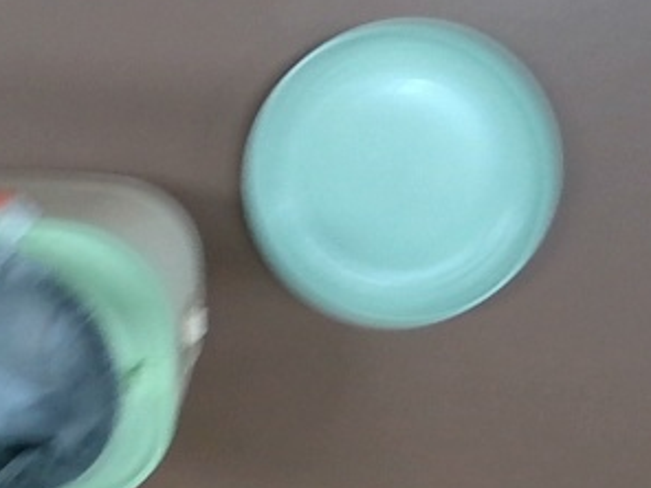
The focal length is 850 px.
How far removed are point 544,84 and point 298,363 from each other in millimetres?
258

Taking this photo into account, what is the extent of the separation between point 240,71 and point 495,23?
0.550 ft

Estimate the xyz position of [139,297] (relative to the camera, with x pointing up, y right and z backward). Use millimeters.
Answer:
(-27, -93, -426)

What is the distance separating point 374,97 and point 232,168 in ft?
0.350

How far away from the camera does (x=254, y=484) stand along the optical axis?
64.1 centimetres

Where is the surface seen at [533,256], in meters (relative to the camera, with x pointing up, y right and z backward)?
(-0.008, 0.144, -0.587)

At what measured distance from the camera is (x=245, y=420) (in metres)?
0.626

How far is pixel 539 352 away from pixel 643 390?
3.27 inches

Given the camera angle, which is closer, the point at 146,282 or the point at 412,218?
the point at 146,282

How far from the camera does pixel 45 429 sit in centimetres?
42.3

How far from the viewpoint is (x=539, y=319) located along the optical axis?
60.0cm

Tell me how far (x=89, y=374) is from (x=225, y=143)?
0.679ft

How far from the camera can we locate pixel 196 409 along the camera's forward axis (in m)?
0.625

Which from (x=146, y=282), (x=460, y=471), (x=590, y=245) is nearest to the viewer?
(x=146, y=282)

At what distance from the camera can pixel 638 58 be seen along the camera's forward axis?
1.801ft

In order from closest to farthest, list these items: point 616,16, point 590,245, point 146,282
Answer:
point 146,282
point 616,16
point 590,245

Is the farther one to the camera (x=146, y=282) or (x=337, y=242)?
(x=337, y=242)

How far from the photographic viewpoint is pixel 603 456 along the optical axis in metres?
0.628

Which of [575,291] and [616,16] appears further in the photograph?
[575,291]

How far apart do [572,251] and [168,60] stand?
0.303m

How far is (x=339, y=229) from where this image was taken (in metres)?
0.582

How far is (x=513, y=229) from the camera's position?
571mm

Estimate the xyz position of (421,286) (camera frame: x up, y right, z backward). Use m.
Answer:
(-0.030, 0.066, -0.587)
